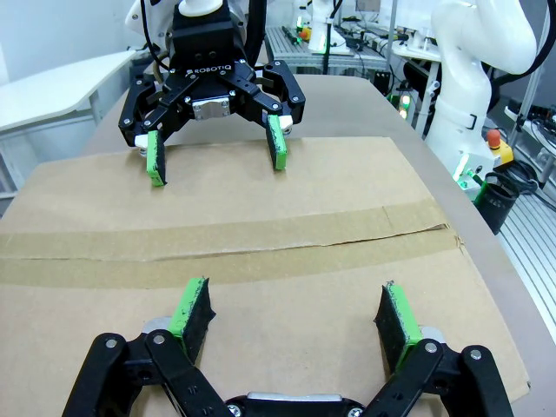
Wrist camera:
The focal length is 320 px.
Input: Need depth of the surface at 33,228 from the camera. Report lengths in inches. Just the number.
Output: 7
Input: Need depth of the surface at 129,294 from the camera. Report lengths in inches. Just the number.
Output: 6
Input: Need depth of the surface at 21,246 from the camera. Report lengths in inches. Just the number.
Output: 7
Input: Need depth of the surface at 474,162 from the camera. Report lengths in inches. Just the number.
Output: 23
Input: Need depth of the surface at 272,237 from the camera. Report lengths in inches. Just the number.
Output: 7
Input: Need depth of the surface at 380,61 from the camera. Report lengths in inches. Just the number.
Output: 57
